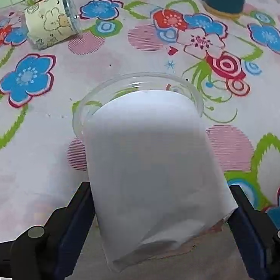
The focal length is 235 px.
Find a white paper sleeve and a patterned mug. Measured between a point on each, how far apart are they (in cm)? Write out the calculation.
White paper sleeve: pixel (152, 164), depth ≈ 9.8 cm
Patterned mug: pixel (50, 21), depth ≈ 25.6 cm
Offset in the image plane ≈ 20.2 cm
Depth offset = 25.6 - 9.8 = 15.8 cm
Distance = √(offset in the image plane² + depth offset²) = √(20.2² + 15.8²) = 25.6 cm
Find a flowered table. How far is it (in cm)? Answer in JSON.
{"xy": [41, 125], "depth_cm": 22.6}
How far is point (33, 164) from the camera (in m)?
0.20
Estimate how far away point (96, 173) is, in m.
0.11
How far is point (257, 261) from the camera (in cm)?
6.6
